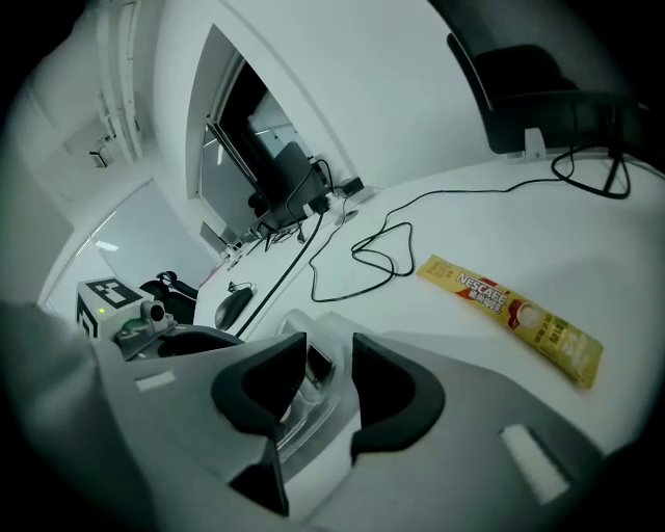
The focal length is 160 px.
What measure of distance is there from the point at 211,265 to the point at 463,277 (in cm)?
258.3

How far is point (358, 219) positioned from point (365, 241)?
103mm

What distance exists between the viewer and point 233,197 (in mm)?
559

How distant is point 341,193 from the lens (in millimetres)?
387

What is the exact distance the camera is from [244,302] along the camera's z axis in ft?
1.010

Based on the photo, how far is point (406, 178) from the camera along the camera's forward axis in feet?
1.315

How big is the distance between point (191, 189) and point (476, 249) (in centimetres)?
252.0

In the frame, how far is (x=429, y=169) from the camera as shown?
1.148 ft

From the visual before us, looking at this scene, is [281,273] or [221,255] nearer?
[281,273]

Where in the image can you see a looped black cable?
(367, 249)

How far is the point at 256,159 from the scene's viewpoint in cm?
90.8

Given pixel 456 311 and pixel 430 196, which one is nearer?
pixel 456 311

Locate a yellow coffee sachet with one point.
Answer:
[514,311]

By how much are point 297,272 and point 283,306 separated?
77 millimetres

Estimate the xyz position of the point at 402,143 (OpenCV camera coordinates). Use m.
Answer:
(0.190, -0.318, 0.341)

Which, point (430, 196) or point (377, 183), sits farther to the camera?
point (377, 183)

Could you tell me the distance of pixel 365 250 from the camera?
225mm

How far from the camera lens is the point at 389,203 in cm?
30.8

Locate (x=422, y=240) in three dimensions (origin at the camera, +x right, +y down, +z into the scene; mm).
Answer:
(110, -27, 175)
